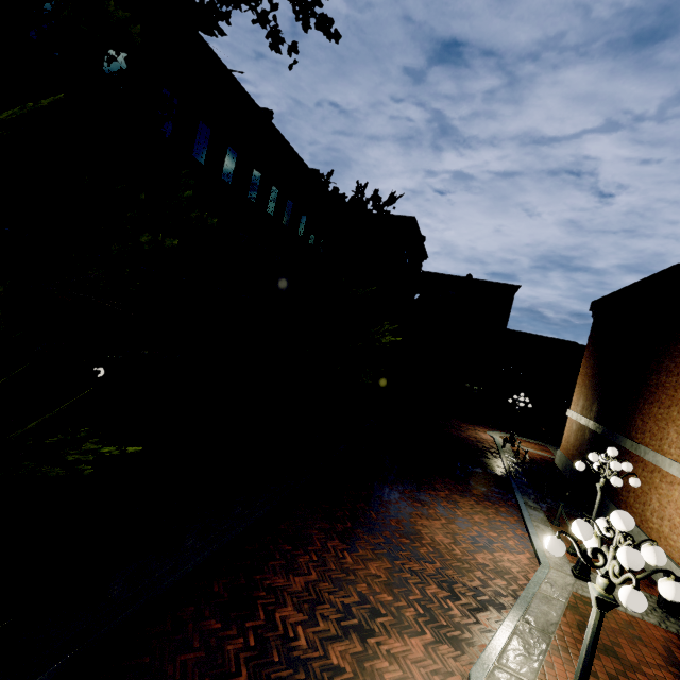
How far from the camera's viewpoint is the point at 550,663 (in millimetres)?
6371

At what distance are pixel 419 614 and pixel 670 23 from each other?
12421 cm

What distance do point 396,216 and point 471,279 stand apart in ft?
62.7

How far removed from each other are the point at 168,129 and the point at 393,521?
48.2 ft

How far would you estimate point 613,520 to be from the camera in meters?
4.38

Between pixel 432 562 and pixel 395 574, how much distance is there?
4.44 feet

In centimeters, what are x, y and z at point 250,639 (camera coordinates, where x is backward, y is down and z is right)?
(-562, 494, -148)

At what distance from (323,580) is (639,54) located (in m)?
124

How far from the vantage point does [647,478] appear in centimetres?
1191

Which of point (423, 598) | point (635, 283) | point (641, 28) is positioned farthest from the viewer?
point (641, 28)

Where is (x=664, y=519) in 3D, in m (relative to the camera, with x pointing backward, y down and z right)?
(-10.58, 5.57, 10.10)

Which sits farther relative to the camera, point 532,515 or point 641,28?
point 641,28

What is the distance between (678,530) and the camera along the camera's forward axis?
32.4ft

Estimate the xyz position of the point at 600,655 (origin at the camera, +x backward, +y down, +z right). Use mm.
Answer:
(-6840, 6338, 5247)

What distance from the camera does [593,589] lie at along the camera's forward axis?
4.44 meters

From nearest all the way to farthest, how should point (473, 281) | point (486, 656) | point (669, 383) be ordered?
1. point (486, 656)
2. point (669, 383)
3. point (473, 281)

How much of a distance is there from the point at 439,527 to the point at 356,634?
5266 millimetres

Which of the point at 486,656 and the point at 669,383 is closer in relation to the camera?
the point at 486,656

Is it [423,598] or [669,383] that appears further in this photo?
[669,383]

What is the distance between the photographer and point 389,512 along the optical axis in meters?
10.8

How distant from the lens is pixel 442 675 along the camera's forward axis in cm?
577

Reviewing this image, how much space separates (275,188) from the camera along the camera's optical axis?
57.5 ft

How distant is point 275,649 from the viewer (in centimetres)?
554
